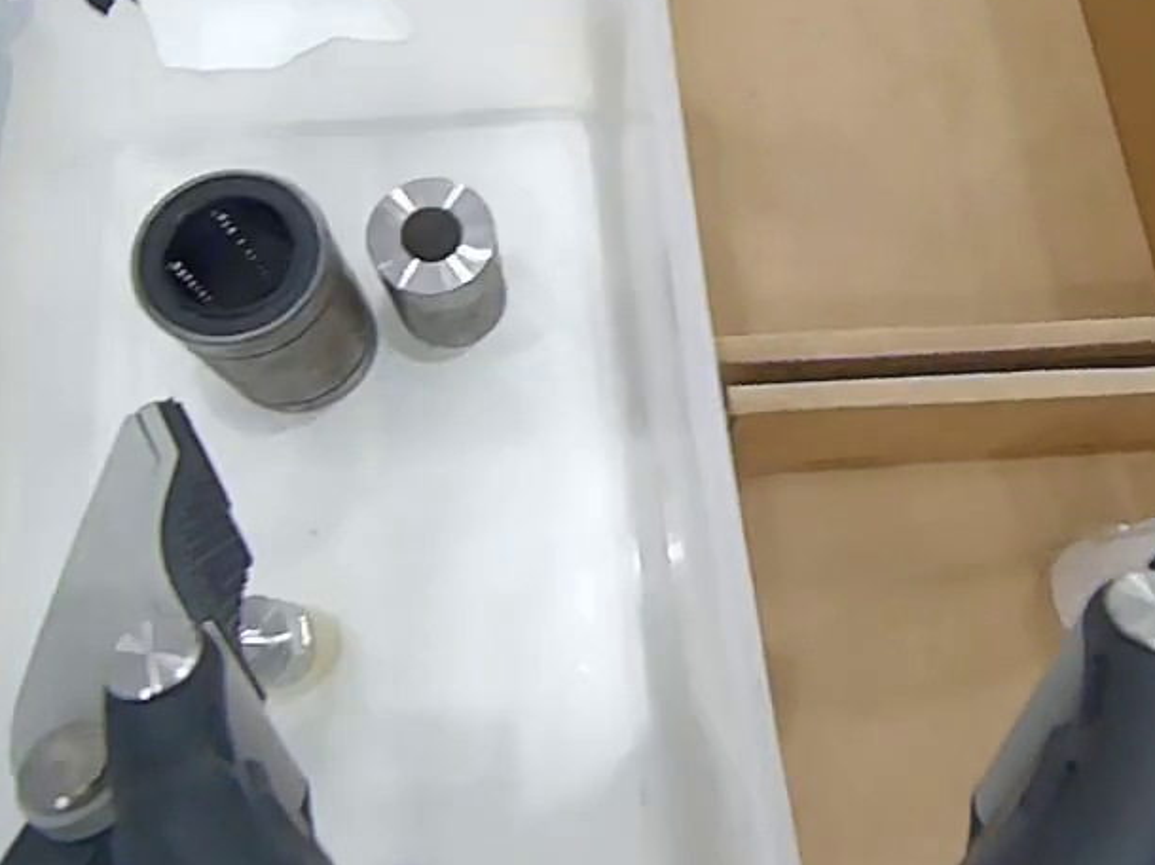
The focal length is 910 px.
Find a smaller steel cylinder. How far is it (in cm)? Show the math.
Pixel: (431, 266)
Endpoints: (383, 288), (496, 239)
Size in pixels = √((496 − 383)² + (288 − 239)²) = 123 px
Actual size ≈ 3.5 cm
Depth = focal length × actual size / size in pixels = 910 × 3.5 / 123 = 25.9 cm
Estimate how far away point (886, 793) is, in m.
0.28
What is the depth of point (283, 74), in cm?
30.2
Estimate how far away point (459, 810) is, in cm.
26.8
